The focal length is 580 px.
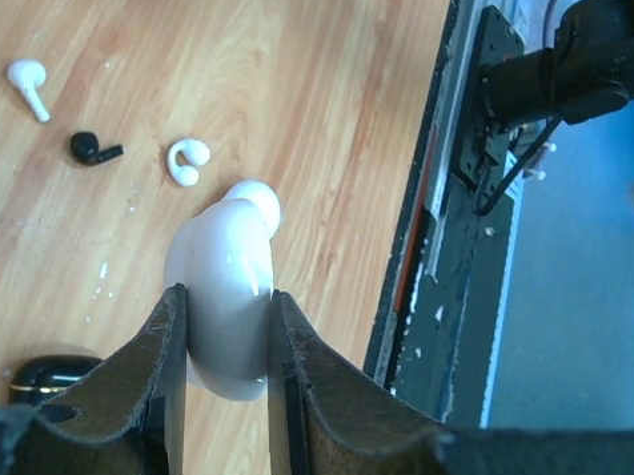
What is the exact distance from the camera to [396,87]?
495mm

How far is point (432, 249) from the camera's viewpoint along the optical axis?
19.93 inches

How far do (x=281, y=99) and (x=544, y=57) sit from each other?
0.860ft

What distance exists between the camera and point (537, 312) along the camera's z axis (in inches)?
24.26

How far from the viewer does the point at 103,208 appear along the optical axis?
30.0 cm

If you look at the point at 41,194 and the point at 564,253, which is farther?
the point at 564,253

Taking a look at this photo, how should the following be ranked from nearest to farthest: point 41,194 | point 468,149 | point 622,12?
point 41,194 → point 622,12 → point 468,149

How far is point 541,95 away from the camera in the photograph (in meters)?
0.534

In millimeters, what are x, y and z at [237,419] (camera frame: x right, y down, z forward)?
(-49, 111, 348)

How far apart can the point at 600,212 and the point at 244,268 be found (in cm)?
71.3

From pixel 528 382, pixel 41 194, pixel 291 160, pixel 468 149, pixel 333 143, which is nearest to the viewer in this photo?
pixel 41 194

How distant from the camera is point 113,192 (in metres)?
0.305

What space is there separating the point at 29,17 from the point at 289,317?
0.251 metres

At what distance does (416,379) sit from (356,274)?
10.4 centimetres

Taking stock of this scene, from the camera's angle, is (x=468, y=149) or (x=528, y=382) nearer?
(x=468, y=149)

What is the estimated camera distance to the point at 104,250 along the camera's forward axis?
0.979 ft

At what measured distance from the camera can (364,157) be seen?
1.500ft

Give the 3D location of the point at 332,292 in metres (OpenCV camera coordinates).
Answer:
(0.009, 0.039, 0.417)

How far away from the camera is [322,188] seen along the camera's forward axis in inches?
16.59

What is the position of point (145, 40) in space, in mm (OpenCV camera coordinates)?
(-101, -117, 330)

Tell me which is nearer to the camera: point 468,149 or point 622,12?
point 622,12

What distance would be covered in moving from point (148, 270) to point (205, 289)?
0.190 m
